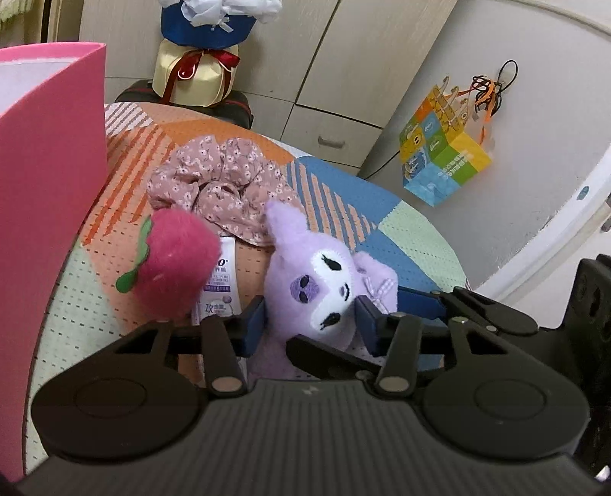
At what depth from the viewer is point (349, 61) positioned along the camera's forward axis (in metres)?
0.73

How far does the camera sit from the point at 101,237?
0.16 meters

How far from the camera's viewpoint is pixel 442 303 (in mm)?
187

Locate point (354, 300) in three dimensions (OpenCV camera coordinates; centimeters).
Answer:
(2.5, 3.5, 14.9)

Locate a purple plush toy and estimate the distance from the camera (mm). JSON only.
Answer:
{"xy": [320, 282], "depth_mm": 144}

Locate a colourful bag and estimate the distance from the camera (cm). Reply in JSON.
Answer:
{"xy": [443, 152], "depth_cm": 53.3}

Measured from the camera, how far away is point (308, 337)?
0.450ft

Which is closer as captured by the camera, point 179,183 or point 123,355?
point 123,355

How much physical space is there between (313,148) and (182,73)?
57.3cm

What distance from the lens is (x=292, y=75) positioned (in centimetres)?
74.5

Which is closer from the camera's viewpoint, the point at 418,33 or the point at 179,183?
the point at 179,183

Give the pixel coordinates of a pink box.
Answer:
(41, 190)

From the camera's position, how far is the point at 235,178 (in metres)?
0.20

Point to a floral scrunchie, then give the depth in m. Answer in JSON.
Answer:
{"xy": [221, 183], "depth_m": 0.188}

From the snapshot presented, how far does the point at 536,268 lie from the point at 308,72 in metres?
0.81

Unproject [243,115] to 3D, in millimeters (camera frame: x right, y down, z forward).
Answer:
(-158, -290, 640)

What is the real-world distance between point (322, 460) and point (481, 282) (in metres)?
0.63

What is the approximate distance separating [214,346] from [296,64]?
0.83 meters

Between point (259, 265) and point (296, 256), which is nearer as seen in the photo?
point (296, 256)

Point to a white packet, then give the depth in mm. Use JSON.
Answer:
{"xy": [221, 289], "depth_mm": 163}

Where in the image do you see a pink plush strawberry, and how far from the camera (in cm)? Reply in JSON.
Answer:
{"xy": [176, 263], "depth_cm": 13.4}

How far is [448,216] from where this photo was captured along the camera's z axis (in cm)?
65.3

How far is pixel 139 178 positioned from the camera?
207mm
